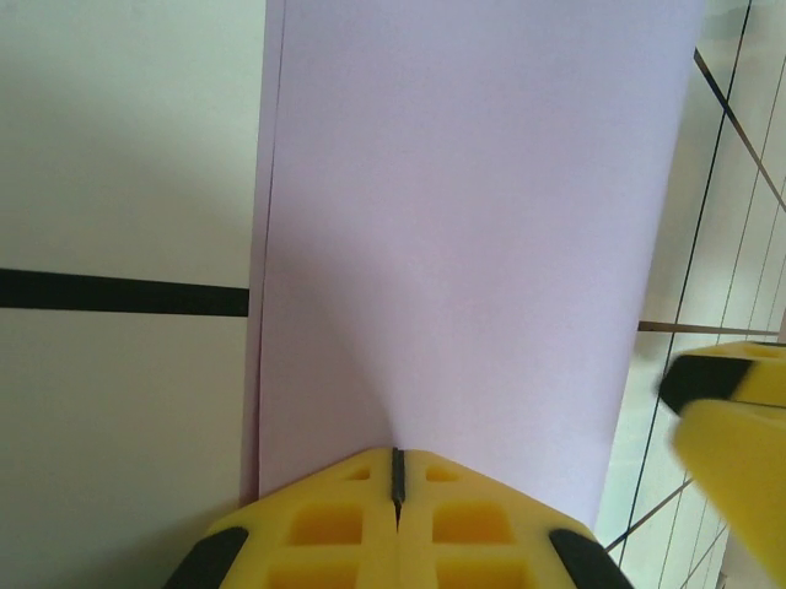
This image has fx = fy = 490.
**Which direction, left or right, aligns the end effector with the paper located at (467, 246)?**
right

**Report the distance the paper located at (467, 246) lies ahead of the fingertips along the gripper's heading.**
The paper located at (467, 246): 0.025m.

